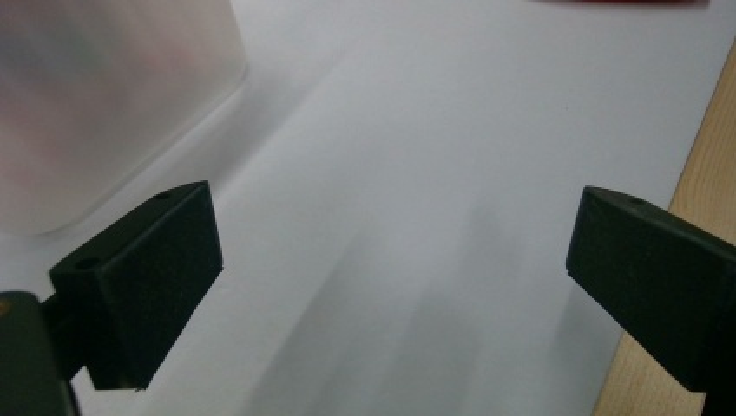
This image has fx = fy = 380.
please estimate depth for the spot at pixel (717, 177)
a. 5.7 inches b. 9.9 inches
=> a. 5.7 inches
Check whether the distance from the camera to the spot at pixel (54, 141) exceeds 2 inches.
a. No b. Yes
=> b. Yes
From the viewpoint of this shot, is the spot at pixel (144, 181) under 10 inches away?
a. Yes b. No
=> a. Yes
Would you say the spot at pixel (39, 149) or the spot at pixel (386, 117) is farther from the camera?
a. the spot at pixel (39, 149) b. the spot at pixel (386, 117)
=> b. the spot at pixel (386, 117)
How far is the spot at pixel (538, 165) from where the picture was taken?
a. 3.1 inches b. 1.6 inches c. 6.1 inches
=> c. 6.1 inches
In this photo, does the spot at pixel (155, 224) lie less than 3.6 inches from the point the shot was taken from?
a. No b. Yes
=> b. Yes
